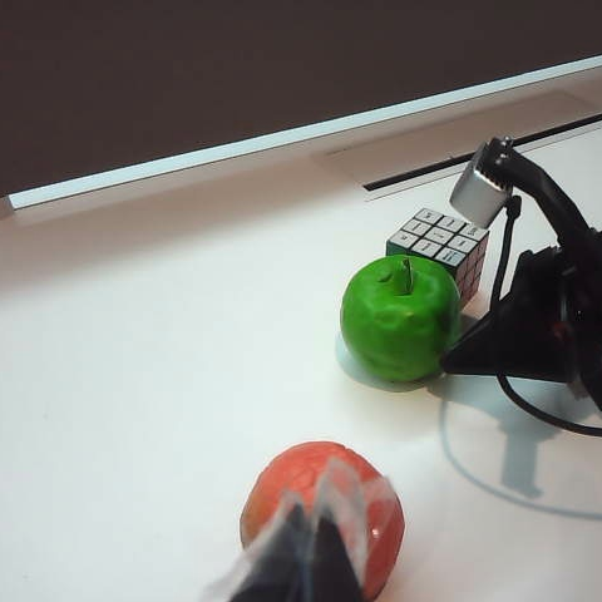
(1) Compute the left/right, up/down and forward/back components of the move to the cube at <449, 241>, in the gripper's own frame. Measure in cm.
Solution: 6.8 to the right, 8.2 down, 31.9 forward
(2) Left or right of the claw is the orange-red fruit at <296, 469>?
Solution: left
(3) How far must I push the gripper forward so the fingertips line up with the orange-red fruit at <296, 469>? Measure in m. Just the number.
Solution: 0.120
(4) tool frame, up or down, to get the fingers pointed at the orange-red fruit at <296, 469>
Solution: down
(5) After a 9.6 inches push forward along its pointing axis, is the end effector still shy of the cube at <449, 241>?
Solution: yes
